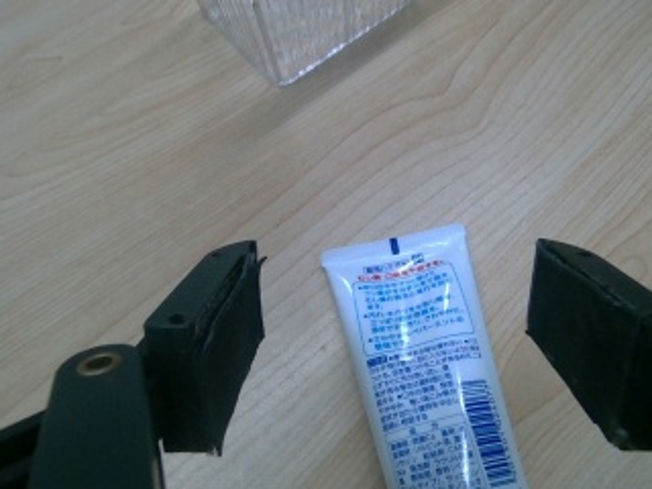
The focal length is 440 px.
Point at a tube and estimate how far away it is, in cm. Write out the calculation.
Pixel: (422, 353)
Opposite edges: (361, 384), (490, 354)
Size in the image = sqrt((490 - 361)^2 + (384 - 354)^2) = 132 px
True size ≈ 4.7 cm
Depth = focal length * true size / size in the image = 440 * 4.7 / 132 = 15.7 cm
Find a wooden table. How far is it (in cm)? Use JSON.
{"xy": [72, 153], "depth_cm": 21.9}
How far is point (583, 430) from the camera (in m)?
0.164
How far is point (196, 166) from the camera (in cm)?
21.3
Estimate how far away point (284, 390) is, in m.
0.174
